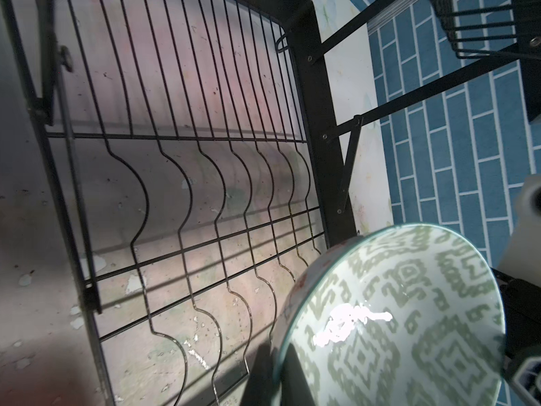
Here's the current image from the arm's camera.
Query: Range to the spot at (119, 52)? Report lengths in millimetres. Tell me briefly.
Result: The spot at (119, 52) sits 204 millimetres from the camera.
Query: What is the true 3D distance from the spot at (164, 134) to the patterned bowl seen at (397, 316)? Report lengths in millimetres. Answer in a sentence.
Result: As the crow flies, the spot at (164, 134) to the patterned bowl seen at (397, 316) is 231 millimetres.
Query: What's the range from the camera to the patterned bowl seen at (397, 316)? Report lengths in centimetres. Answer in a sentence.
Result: The distance between the lens and the patterned bowl seen at (397, 316) is 13.4 centimetres.
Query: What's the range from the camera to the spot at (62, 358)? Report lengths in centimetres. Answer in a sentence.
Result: The distance from the camera to the spot at (62, 358) is 15.0 centimetres.
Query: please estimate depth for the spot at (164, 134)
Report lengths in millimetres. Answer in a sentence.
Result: In this image, the depth of the spot at (164, 134) is roughly 218 millimetres.
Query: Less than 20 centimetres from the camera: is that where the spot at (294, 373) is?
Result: yes
